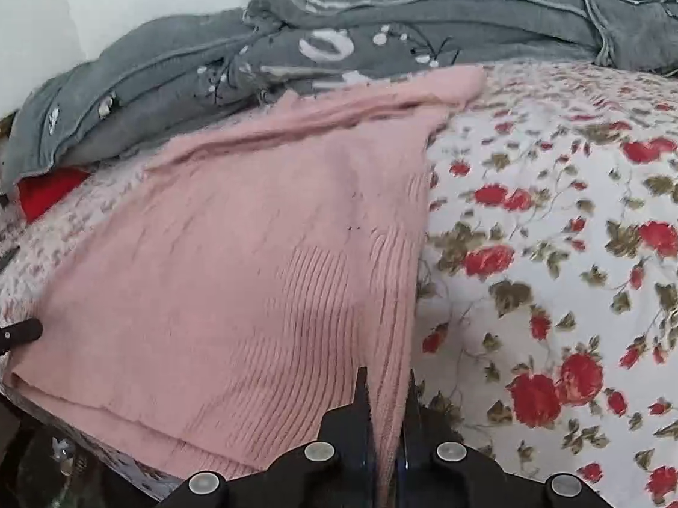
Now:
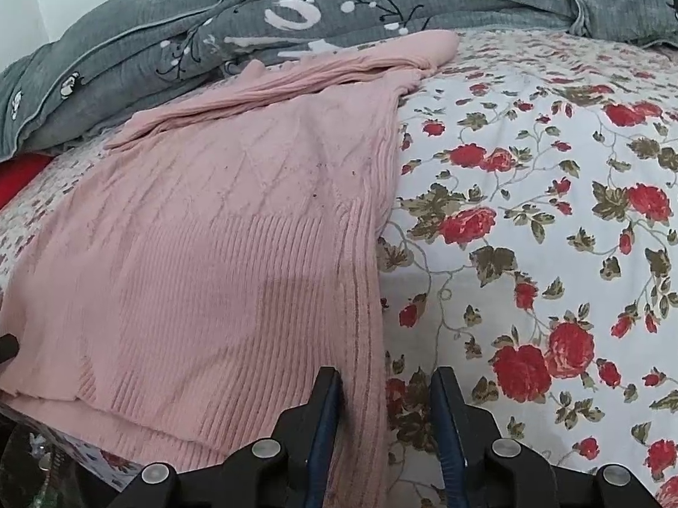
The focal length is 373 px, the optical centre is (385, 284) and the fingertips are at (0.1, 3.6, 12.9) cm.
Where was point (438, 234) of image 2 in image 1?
[460, 268]
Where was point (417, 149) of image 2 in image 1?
[444, 189]
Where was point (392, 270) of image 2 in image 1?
[417, 301]
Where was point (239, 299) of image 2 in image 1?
[275, 326]
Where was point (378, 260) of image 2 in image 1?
[406, 294]
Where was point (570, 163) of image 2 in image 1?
[585, 202]
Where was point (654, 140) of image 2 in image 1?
[668, 176]
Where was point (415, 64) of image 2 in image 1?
[444, 100]
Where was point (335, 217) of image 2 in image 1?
[367, 254]
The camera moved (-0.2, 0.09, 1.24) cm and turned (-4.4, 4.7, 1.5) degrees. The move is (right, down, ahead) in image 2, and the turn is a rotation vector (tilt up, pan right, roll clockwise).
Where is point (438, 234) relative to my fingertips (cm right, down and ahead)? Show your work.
Match in image 1: (460, 268)
Lens distortion: too large to triangulate
Depth by eye ≈ 14.1 cm
Right of the camera = (x - centre x) · depth / focal length = (438 - 385) · 14.1 / 373 = 2.0 cm
Down from the camera = (y - centre y) · depth / focal length = (234 - 284) · 14.1 / 373 = -1.9 cm
Offset = (right, down, depth) - fingertips = (2.0, -1.9, 14.1) - (0.1, 3.6, 12.9) = (1.9, -5.5, 1.2) cm
Is that point where the fingertips would close? no
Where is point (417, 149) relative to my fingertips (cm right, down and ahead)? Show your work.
Match in image 1: (444, 189)
Lens distortion: small
Without the rotation = (444, 189) rotated by (4.4, -4.7, -1.5) degrees = (411, 158)
Disparity in y = 158 - 149 = 9 px, too small to triangulate
Depth by eye ≈ 16.9 cm
Right of the camera ≈ 1.5 cm
Down from the camera ≈ -6.4 cm
Offset = (right, down, depth) - fingertips = (1.5, -6.4, 16.9) - (0.1, 3.6, 12.9) = (1.4, -10.0, 4.0) cm
Is that point where the fingertips would close? no
